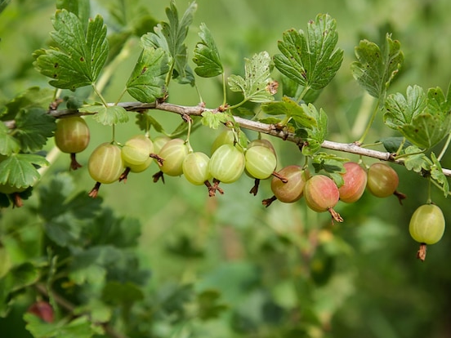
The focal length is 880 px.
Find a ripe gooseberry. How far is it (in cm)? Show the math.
Location: (426, 227)
Endpoints: (421, 260), (431, 203)
Apparent size = √((431 − 421)² + (260 − 203)²) = 58 px
Real size ≈ 2.7 cm
Distance from the camera = focal length × real size / apparent size = 880 × 2.7 / 58 = 41.0 cm
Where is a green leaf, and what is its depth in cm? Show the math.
Location: (73, 51)
Endpoints: (56, 86), (97, 15)
Apparent size = √((97 − 56)² + (86 − 15)²) = 82 px
Real size ≈ 3.8 cm
Distance from the camera = focal length × real size / apparent size = 880 × 3.8 / 82 = 40.8 cm
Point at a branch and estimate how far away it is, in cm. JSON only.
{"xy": [291, 138], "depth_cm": 41.7}
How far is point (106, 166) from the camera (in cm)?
41.6
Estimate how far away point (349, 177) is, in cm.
42.2
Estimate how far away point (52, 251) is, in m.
0.526
